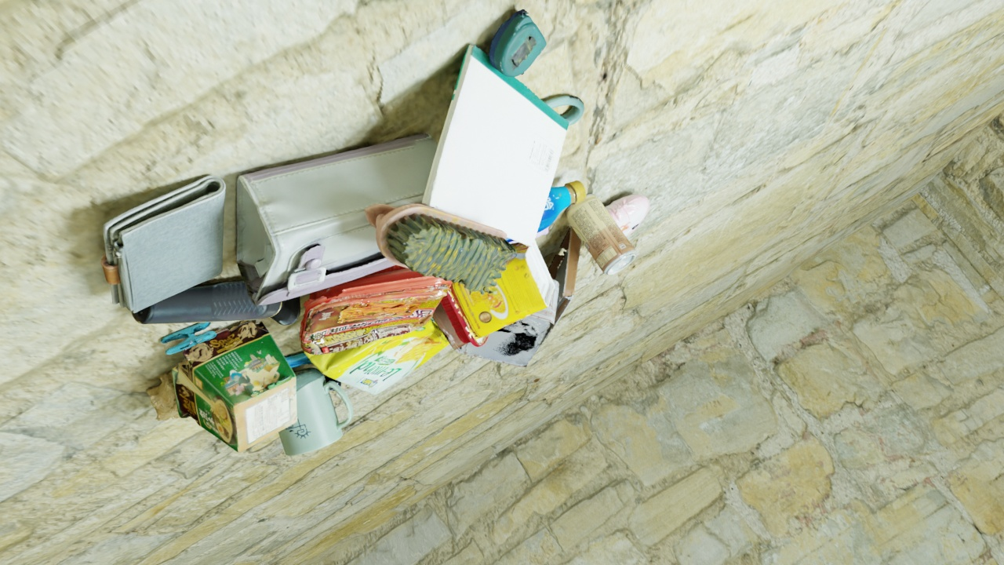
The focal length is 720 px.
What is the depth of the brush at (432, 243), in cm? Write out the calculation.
Opposite edges: (365, 211), (511, 260)
Actual size across the view ≈ 14.1 cm
Apparent size = √((511 - 365)² + (260 - 211)²) = 154 px
Depth = focal length × actual size / apparent size = 720 × 14.1 / 154 = 65.9 cm
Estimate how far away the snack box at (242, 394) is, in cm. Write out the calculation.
Opposite edges: (180, 415), (284, 356)
Actual size across the view ≈ 13.8 cm
Apparent size = √((284 - 180)² + (415 - 356)²) = 120 px
Depth = focal length × actual size / apparent size = 720 × 13.8 / 120 = 82.8 cm
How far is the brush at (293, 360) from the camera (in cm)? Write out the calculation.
Opposite edges: (146, 394), (311, 367)
Actual size across the view ≈ 21.9 cm
Apparent size = √((311 - 146)² + (394 - 367)²) = 167 px
Depth = focal length × actual size / apparent size = 720 × 21.9 / 167 = 94.4 cm
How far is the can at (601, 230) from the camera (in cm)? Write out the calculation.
Opposite edges: (577, 203), (624, 267)
Actual size across the view ≈ 12.0 cm
Apparent size = √((624 - 577)² + (267 - 203)²) = 79 px
Depth = focal length × actual size / apparent size = 720 × 12.0 / 79 = 109.4 cm
